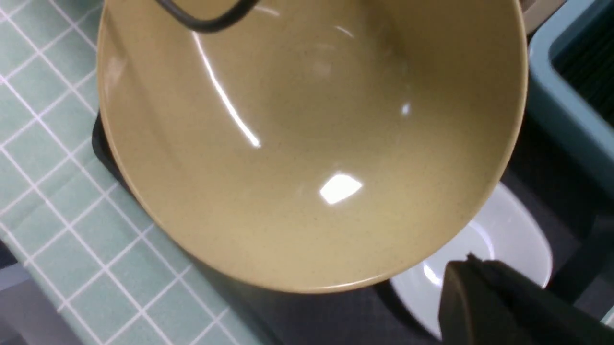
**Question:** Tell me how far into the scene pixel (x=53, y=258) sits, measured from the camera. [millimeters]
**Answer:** 371 millimeters

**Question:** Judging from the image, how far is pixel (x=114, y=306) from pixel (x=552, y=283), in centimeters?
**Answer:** 38.3 centimeters

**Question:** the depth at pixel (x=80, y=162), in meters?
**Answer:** 0.387 meters

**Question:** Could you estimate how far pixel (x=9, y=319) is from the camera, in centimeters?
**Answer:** 35.8 centimeters

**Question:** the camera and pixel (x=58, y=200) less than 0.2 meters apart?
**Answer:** no

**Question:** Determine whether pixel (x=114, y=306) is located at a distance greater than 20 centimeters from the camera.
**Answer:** yes

